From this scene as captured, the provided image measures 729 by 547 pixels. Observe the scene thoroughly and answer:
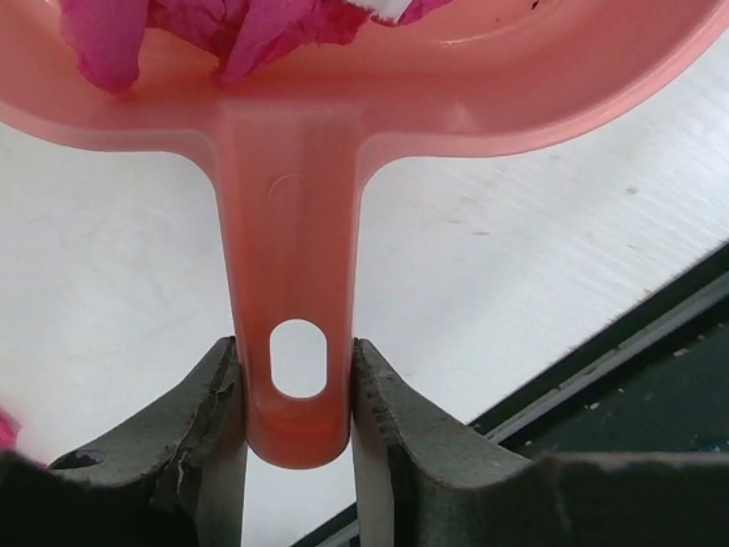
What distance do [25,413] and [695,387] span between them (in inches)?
13.10

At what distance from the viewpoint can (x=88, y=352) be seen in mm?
258

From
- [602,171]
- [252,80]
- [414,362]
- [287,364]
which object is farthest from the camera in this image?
[414,362]

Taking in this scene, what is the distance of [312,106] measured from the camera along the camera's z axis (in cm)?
10.0

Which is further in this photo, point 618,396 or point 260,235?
point 618,396

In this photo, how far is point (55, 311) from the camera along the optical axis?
0.241m

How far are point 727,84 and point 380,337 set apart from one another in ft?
0.476

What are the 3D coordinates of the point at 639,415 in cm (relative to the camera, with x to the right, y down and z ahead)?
(12.6, 6.5, 27.3)

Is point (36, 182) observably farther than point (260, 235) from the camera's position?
Yes

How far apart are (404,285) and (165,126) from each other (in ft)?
0.448

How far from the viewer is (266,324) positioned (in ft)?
0.387

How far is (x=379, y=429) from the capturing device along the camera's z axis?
0.086 meters

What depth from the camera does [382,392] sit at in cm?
10.2

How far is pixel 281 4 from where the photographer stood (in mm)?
99

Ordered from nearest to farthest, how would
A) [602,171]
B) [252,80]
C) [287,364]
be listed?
[252,80] → [602,171] → [287,364]

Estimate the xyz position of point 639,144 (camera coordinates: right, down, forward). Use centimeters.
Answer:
(8.4, -4.0, 18.4)

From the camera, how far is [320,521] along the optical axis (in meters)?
0.354

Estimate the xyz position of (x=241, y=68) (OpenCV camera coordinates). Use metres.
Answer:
(-0.023, -0.038, 0.104)

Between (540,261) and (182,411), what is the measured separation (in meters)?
0.158

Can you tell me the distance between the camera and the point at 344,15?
0.343 ft

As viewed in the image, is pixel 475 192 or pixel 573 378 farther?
pixel 573 378

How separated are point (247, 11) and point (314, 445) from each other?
9.2 centimetres

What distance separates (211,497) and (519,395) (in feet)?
0.698
